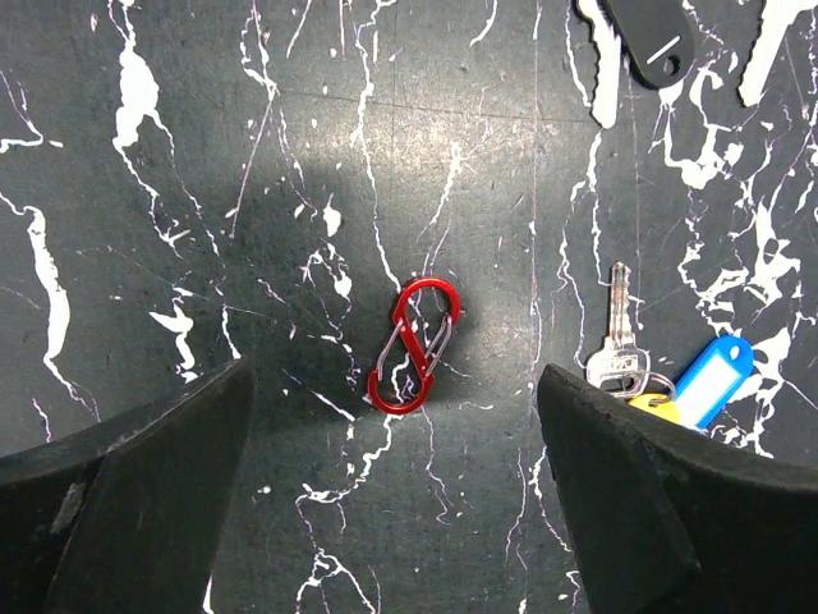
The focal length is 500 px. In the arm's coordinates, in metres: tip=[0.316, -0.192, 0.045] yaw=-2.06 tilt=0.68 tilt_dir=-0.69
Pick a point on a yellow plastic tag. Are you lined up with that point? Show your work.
Yellow plastic tag: pixel (648, 397)
Spot straight below the gripper: (382, 347)
Offset right in the picture ≈ 0.103 m
Offset up in the picture ≈ -0.023 m
Picture right, in the arm's axes = (cos(yaw), sin(yaw)) = (cos(-2.06), sin(-2.06)) = (-0.470, -0.883)
Picture up, in the arm's axes = (-sin(yaw), cos(yaw)) = (0.883, -0.470)
Move = offset right · picture right + offset up · picture up = 0.103 · (-0.470, -0.883) + (-0.023) · (0.883, -0.470) = (-0.069, -0.080) m
Goal = tip + move = (0.316, -0.192) + (-0.069, -0.080) = (0.247, -0.272) m
Distance to move = √((-0.069)² + (-0.080)²) = 0.106 m
Lined up (within 0.02 m)? 0.106 ≥ 0.02, so no
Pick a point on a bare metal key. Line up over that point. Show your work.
Bare metal key: pixel (620, 365)
Spot straight below the gripper: (382, 347)
Offset right in the picture ≈ 0.091 m
Offset up in the picture ≈ -0.011 m
Picture right, in the arm's axes = (cos(yaw), sin(yaw)) = (cos(-2.06), sin(-2.06)) = (-0.470, -0.883)
Picture up, in the arm's axes = (-sin(yaw), cos(yaw)) = (0.883, -0.470)
Move = offset right · picture right + offset up · picture up = 0.091 · (-0.470, -0.883) + (-0.011) · (0.883, -0.470) = (-0.052, -0.075) m
Goal = tip + move = (0.316, -0.192) + (-0.052, -0.075) = (0.264, -0.267) m
Distance to move = √((-0.052)² + (-0.075)²) = 0.091 m
Lined up before the move (within 0.02 m)? 0.091 ≥ 0.02, so no
